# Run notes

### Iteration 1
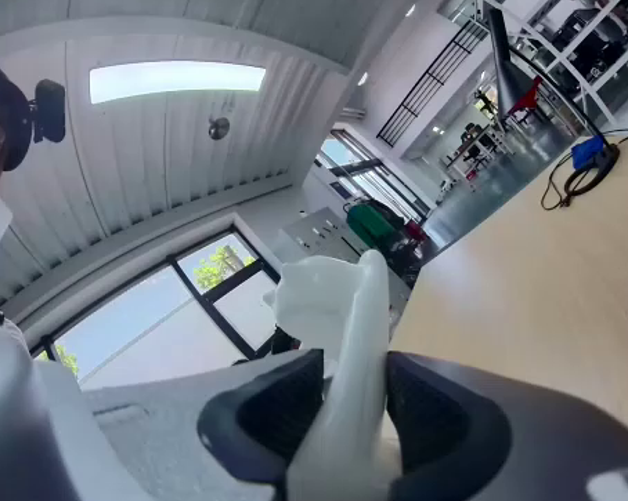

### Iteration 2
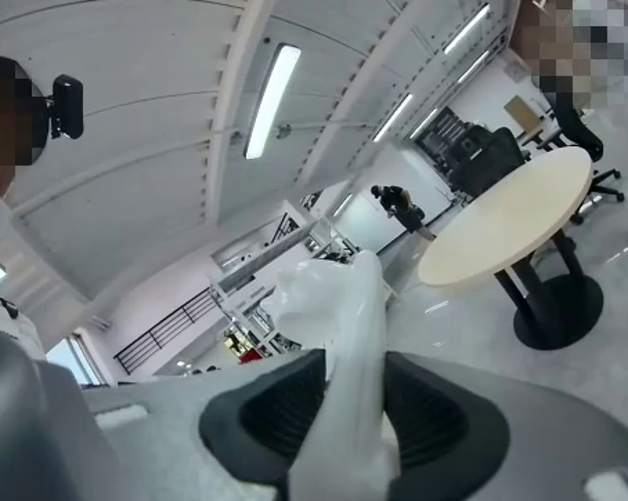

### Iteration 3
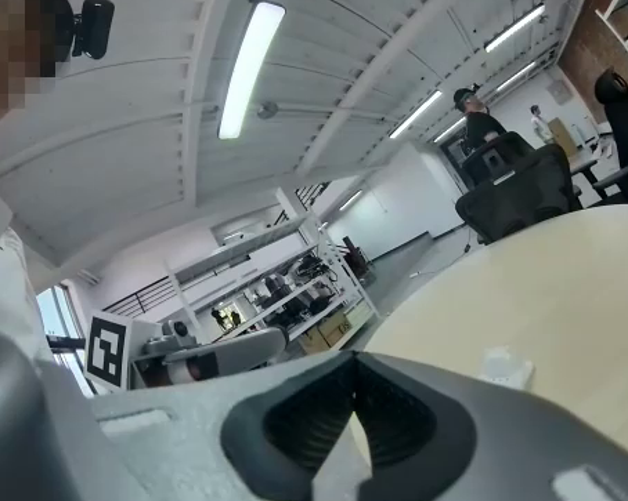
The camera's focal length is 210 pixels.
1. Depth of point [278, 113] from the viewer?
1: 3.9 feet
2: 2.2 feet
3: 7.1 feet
3
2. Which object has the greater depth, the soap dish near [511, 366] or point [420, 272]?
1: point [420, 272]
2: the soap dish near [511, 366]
1
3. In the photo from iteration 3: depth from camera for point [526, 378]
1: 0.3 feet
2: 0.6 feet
2
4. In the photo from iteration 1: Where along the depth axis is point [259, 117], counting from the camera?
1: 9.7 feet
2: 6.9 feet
2
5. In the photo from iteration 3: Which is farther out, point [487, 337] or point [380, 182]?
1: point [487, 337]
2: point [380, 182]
2
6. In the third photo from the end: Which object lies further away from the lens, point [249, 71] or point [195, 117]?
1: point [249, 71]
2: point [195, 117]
2
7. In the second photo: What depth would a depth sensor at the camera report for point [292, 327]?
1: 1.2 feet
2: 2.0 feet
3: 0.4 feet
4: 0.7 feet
3
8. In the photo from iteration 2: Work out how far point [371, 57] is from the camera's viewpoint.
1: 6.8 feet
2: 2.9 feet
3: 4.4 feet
1
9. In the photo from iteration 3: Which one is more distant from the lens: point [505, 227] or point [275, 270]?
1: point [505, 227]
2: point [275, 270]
2
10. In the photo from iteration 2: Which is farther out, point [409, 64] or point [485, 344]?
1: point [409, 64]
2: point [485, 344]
1
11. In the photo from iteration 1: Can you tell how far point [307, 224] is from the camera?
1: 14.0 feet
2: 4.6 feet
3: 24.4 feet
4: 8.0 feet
4
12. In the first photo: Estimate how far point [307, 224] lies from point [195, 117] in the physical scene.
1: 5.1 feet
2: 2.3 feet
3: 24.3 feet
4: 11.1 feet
1
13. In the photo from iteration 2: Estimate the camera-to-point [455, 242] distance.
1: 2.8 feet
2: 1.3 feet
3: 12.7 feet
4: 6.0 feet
1
